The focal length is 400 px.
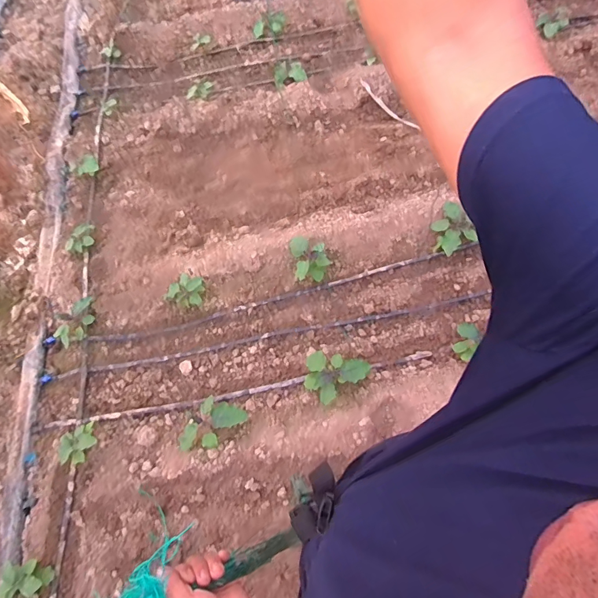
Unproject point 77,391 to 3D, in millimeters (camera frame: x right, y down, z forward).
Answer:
(-972, 405, 1767)

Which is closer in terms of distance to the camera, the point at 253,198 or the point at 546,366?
the point at 546,366

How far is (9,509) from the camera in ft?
5.22

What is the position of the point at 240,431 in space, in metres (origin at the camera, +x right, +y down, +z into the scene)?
(-0.232, 0.523, 1.592)

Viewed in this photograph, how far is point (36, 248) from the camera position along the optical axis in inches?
84.72

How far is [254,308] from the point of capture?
186.7 cm

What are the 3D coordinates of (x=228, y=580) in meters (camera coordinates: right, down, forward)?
(-0.095, 0.376, 0.537)

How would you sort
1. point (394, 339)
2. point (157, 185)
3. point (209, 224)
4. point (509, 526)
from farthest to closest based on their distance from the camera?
1. point (157, 185)
2. point (209, 224)
3. point (394, 339)
4. point (509, 526)

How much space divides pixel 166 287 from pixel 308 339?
2.371 ft

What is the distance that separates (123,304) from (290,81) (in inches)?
68.22

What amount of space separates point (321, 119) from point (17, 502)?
238.2cm

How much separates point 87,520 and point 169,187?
166.6 cm

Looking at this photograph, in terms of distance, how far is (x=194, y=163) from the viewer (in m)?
2.37

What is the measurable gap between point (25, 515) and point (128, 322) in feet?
2.74

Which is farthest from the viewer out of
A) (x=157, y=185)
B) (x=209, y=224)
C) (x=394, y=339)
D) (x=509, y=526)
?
(x=157, y=185)

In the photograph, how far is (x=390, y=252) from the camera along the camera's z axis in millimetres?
1924

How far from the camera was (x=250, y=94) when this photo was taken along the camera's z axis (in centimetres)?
243.3

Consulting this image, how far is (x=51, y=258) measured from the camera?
208.4 cm

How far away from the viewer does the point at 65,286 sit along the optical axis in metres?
1.98

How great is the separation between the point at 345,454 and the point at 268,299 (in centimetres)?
76.2

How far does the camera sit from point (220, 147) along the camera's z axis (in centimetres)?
240.3

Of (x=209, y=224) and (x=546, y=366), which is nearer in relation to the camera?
(x=546, y=366)

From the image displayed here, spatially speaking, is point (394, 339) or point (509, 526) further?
point (394, 339)
